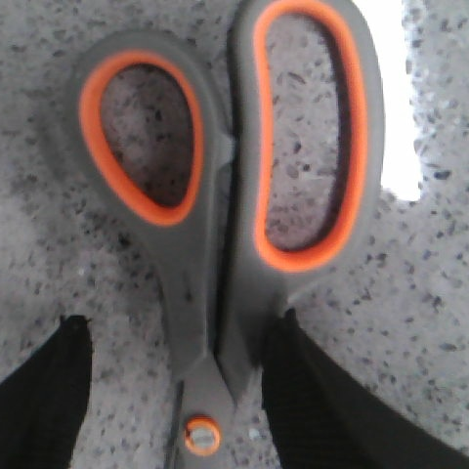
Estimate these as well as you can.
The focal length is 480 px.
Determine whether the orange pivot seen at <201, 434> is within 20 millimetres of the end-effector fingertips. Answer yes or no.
no
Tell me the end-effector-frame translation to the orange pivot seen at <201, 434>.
right by 7 millimetres, then down by 34 millimetres, then forward by 9 millimetres
